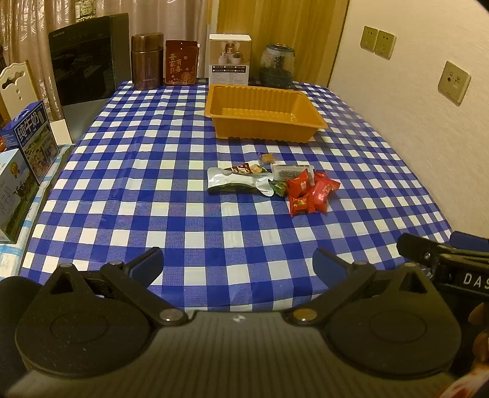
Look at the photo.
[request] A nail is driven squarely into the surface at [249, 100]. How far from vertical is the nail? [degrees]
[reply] 76
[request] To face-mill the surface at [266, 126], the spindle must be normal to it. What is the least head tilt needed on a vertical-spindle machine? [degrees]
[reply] 69
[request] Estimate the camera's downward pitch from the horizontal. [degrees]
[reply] 47
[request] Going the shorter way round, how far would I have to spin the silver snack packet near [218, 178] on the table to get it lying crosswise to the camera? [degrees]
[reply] 1
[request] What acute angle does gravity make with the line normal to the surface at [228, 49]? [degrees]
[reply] 90
